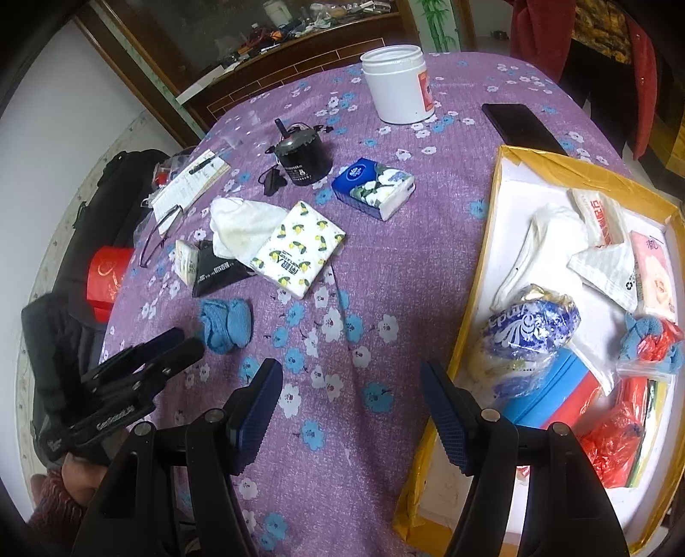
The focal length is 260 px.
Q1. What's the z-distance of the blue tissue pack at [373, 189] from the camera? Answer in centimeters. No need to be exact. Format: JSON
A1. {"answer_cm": 23}

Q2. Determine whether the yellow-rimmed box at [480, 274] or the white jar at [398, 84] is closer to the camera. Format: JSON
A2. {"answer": "yellow-rimmed box"}

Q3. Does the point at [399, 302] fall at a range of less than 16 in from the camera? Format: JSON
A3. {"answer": true}

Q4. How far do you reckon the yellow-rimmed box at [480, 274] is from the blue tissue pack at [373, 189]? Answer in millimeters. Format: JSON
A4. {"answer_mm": 134}

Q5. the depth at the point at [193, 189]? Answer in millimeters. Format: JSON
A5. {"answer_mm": 429}

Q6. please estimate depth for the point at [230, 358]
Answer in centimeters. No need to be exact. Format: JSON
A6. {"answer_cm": 24}

